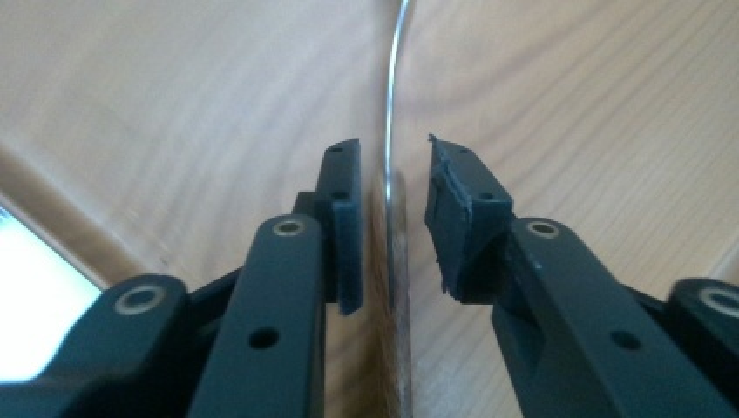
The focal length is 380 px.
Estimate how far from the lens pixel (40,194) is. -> Roughly 10.9cm.
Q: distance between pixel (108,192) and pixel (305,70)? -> Best guess: 7.2cm.
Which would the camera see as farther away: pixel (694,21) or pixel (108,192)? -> I think pixel (694,21).
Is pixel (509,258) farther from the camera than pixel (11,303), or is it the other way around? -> I'd go with pixel (11,303).
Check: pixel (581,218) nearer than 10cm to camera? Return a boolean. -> false
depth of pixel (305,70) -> Maybe 12.4cm.
